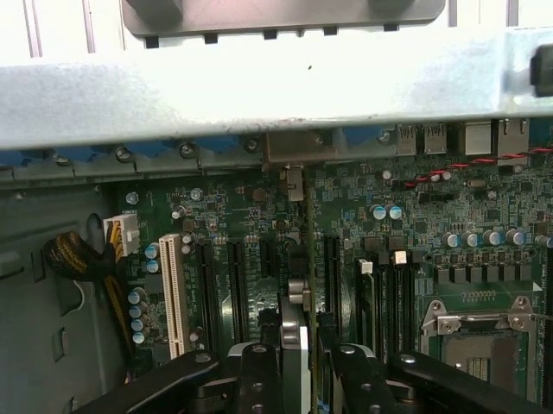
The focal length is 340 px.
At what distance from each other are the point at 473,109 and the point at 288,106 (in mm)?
35

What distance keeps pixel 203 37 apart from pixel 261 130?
193 mm

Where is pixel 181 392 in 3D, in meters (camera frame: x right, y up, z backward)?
(-0.024, -0.047, -0.088)

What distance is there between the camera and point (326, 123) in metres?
0.065

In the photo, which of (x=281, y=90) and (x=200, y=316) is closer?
(x=281, y=90)

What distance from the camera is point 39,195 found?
158mm

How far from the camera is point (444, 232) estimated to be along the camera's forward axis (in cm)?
21.6

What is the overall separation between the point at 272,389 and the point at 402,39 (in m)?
0.081

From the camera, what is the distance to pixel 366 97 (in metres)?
0.064

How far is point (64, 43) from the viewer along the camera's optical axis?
225mm

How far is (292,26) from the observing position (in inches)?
8.66

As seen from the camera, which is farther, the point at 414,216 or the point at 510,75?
the point at 414,216

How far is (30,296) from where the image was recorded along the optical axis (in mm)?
150

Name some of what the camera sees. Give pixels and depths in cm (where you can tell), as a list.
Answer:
- processor socket (484, 332): 22.2 cm
- gpu (295, 328)

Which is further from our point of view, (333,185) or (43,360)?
(333,185)

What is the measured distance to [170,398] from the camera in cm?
8.5

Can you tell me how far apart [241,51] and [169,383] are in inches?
3.13

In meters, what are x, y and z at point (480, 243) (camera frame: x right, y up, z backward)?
(0.131, -0.021, -0.216)
